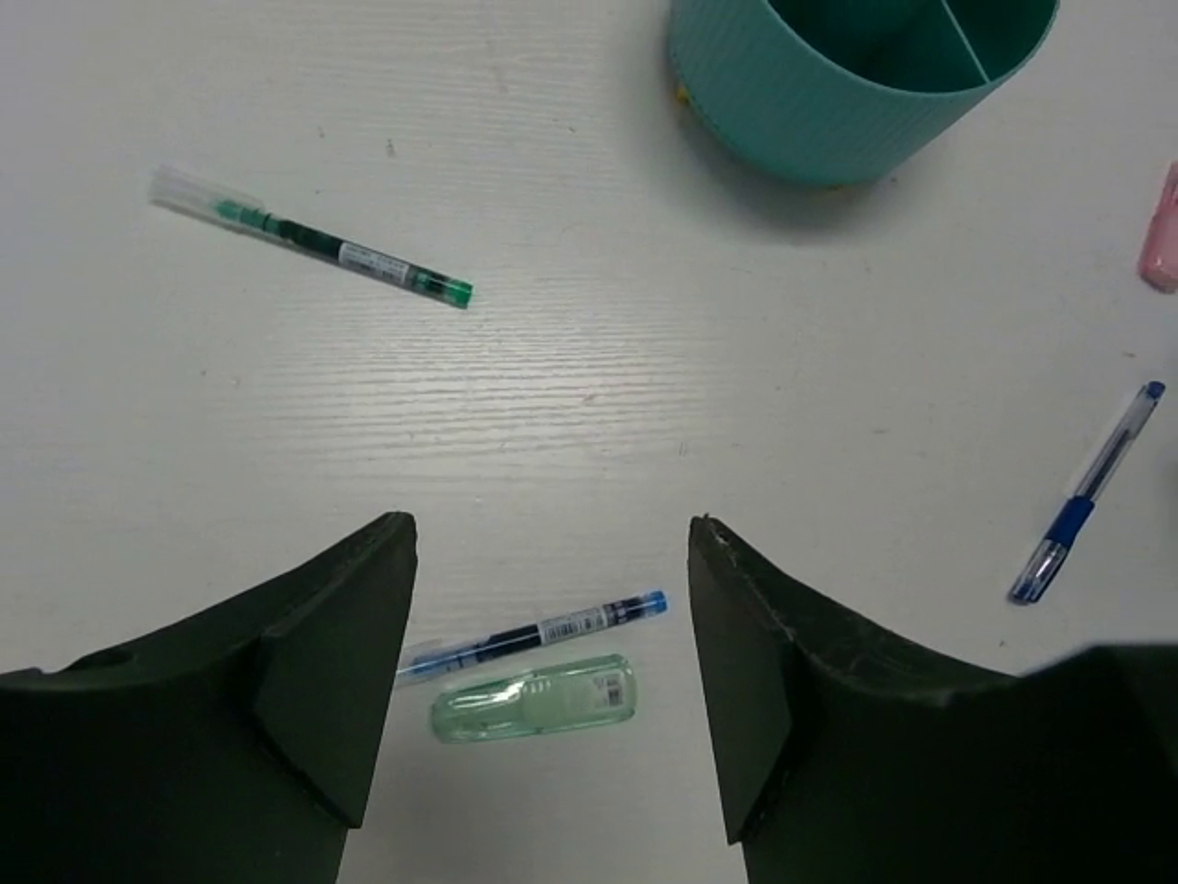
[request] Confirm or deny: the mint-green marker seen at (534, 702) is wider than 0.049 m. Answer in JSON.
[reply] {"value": false}
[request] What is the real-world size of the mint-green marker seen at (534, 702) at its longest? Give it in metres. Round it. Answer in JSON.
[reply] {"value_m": 0.09}
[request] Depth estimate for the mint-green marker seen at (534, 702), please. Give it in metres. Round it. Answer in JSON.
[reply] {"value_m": 0.30}
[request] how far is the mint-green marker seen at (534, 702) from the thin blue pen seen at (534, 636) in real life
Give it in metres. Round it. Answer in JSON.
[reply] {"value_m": 0.03}
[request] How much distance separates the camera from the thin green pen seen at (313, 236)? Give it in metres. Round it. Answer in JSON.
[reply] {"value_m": 0.31}
